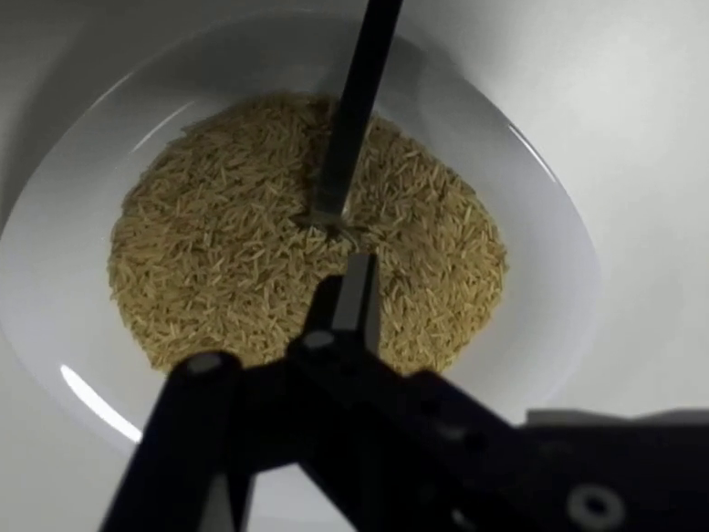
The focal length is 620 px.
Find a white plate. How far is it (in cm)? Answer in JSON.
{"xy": [266, 54], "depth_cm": 20.9}
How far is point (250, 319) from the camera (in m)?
0.258
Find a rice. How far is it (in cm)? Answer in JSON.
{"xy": [218, 268], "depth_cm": 25.1}
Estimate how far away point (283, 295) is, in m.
0.254
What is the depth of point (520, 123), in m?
0.258
